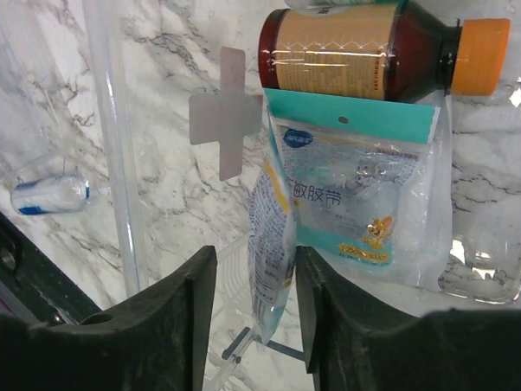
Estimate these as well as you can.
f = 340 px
If a wiper moved leftward across the whole photo, which would it pass later, the brown bottle at (392, 52) or the orange cap at (484, 38)?
the brown bottle

Which of the image's two halves, right or left, should you print if you want the brown bottle at (392, 52) out of the print?
left

